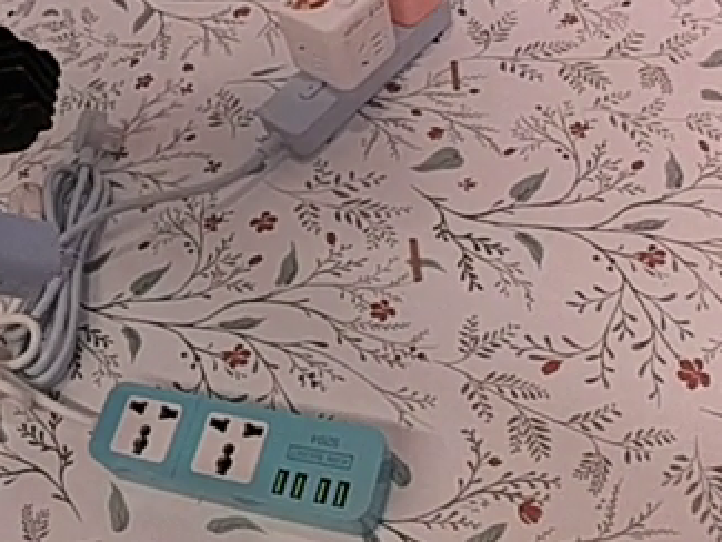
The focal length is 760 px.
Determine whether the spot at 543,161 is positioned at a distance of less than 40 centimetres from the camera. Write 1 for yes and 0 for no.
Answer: 0
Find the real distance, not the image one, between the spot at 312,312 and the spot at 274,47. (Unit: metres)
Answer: 0.248 metres
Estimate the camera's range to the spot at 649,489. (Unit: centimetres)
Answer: 35.5 centimetres
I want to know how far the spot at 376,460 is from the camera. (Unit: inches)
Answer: 14.1 inches
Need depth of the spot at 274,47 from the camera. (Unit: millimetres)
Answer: 584 millimetres
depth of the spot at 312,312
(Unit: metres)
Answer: 0.445 metres
